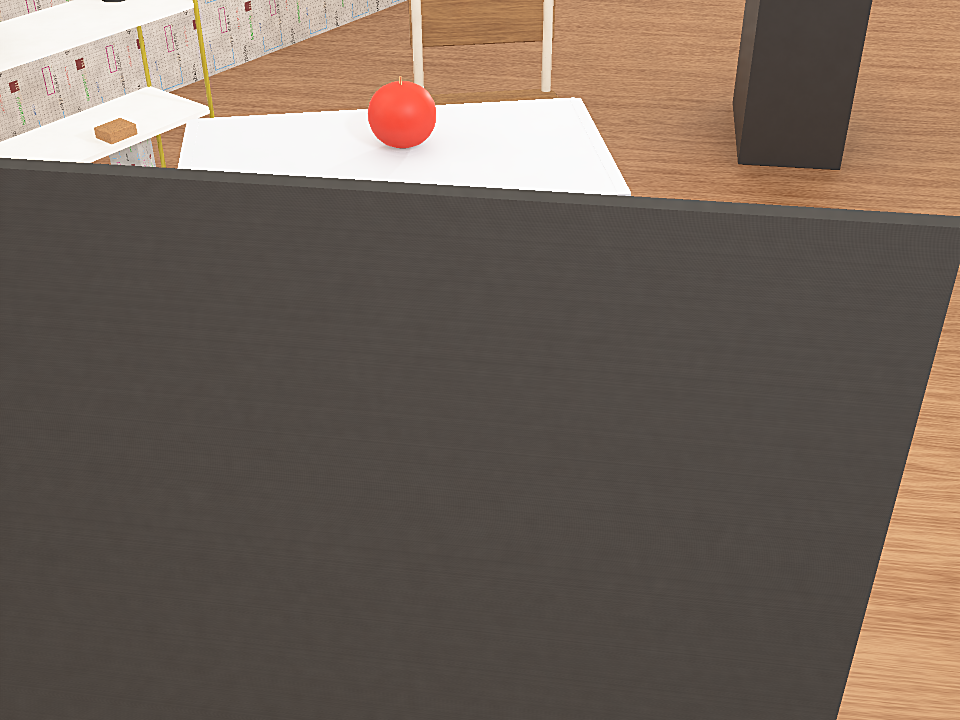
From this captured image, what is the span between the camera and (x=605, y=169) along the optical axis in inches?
52.77

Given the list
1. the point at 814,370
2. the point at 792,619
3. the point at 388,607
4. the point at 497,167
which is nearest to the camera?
the point at 814,370

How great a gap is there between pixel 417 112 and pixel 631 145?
295.8 centimetres

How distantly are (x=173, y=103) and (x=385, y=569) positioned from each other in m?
1.753

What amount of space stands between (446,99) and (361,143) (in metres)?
2.025

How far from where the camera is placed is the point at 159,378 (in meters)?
1.093

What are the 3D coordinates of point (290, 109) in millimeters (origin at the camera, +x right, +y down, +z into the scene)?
(-744, -984, 4486)

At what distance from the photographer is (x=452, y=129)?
1.438 m

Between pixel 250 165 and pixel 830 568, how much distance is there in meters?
0.790

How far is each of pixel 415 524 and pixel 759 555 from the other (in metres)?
0.340

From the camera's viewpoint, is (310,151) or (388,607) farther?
(310,151)

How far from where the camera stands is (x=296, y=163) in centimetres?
135.9

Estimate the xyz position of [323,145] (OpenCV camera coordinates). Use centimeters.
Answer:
(-19.2, -26.3, 140.1)

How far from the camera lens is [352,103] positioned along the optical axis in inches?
178.46

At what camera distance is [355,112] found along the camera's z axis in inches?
58.44

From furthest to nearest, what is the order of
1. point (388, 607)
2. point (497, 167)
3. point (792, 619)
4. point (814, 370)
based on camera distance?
point (497, 167) → point (388, 607) → point (792, 619) → point (814, 370)

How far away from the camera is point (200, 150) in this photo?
4.563 feet

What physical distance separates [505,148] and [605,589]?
549mm

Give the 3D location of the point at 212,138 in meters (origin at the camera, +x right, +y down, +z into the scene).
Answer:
(-0.332, -0.275, 1.420)

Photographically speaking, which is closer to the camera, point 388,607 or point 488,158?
point 388,607

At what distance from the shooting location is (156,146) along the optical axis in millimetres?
4208

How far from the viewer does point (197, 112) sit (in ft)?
8.480

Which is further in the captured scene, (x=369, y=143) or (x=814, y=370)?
(x=369, y=143)
